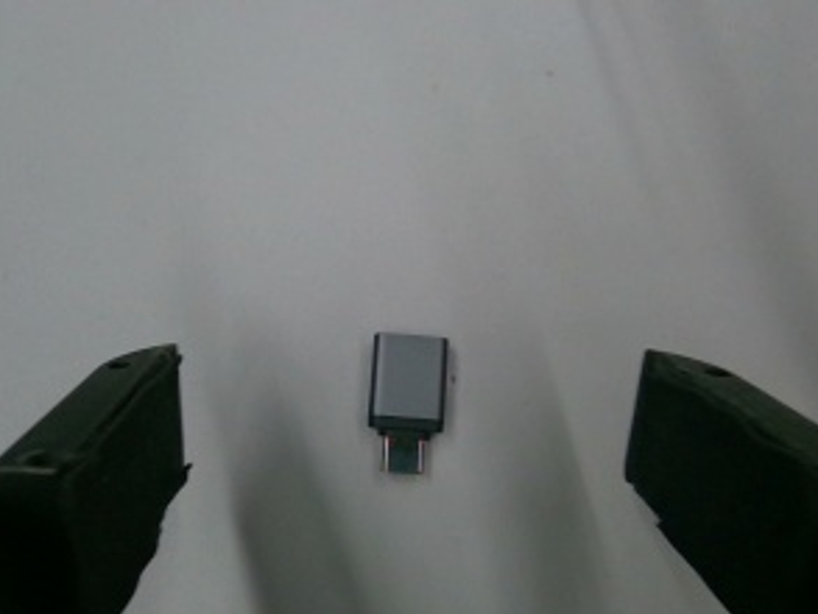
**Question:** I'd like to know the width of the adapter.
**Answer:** Around 1.4 centimetres

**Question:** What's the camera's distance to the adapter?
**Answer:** Around 11.8 centimetres

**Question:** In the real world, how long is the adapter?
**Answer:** Around 2.7 centimetres

